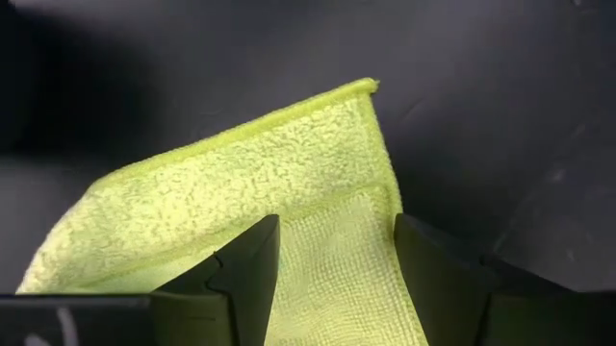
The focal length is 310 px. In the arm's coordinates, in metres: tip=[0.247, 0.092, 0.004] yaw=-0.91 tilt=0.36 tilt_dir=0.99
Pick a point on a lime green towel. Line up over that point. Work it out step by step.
Lime green towel: at (295, 166)
Where the gripper would land: (340, 224)
Gap right in the picture ≈ -0.018 m
Gap up in the picture ≈ 0.023 m
Picture right, in the arm's axes = (cos(yaw), sin(yaw)) = (cos(-0.91), sin(-0.91)) = (0.614, -0.790)
Picture up, in the arm's axes = (-sin(yaw), cos(yaw)) = (0.790, 0.614)
Move = gap right × picture right + gap up × picture up = -0.018 × (0.614, -0.790) + 0.023 × (0.790, 0.614) = (0.007, 0.028) m
Target = tip + move = (0.247, 0.092) + (0.007, 0.028) = (0.254, 0.120) m
Distance to move = √(0.007² + 0.028²) = 0.029 m
Lined up to begin with (within 0.02 m)? 0.029 ≥ 0.02, so no
